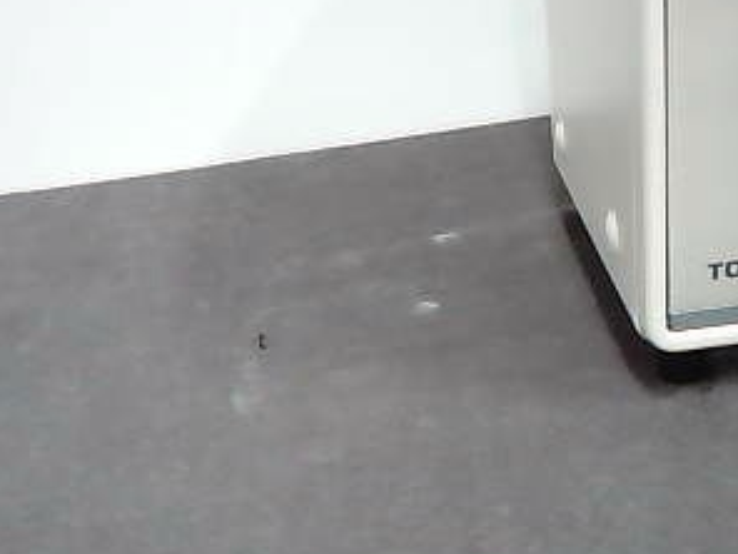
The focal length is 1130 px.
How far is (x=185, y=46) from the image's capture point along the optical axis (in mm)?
710

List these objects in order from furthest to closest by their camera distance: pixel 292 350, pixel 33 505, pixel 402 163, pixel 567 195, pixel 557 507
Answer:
pixel 402 163, pixel 567 195, pixel 292 350, pixel 33 505, pixel 557 507

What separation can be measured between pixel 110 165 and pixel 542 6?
0.288 m

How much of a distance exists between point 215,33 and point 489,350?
1.078 feet

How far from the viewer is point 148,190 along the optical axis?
0.722 m

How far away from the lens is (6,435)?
458 mm

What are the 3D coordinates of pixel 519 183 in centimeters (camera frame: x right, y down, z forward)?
(8.4, -5.2, 64.0)

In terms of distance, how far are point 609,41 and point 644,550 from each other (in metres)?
0.174

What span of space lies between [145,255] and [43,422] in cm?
17.0

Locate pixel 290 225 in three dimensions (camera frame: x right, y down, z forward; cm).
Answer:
(-4.4, -2.8, 63.2)

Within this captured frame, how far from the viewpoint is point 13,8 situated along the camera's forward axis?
2.289 feet

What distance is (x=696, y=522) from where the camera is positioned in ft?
1.145

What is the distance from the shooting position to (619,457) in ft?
1.273

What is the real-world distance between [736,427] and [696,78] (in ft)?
0.402

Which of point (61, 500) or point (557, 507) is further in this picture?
point (61, 500)

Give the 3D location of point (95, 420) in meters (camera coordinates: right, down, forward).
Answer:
(-0.112, 0.059, 0.461)

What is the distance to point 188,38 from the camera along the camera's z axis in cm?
70.8

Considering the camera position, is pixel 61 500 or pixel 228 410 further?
pixel 228 410

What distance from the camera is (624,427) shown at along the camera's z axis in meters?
0.404

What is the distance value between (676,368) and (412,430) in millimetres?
106

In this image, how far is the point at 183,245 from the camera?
0.627 meters

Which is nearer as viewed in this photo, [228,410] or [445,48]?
[228,410]

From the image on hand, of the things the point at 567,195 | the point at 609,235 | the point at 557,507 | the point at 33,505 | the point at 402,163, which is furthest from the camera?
the point at 402,163
